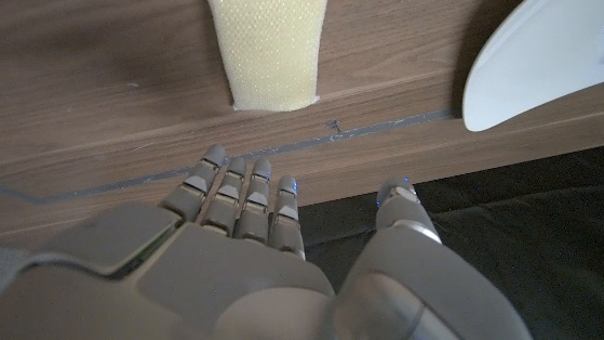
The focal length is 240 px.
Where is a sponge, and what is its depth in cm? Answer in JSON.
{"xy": [268, 46], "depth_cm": 16.3}
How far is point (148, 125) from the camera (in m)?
0.230
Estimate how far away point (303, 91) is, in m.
0.200
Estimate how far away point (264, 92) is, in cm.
19.3
